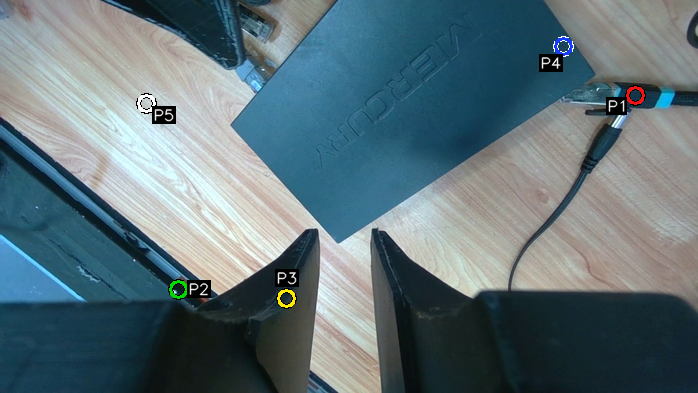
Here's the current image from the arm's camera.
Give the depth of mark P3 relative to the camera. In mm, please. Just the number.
76

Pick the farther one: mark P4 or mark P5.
mark P5

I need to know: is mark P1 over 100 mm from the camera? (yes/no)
Yes.

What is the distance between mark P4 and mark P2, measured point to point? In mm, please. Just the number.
359

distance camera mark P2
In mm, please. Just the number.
345

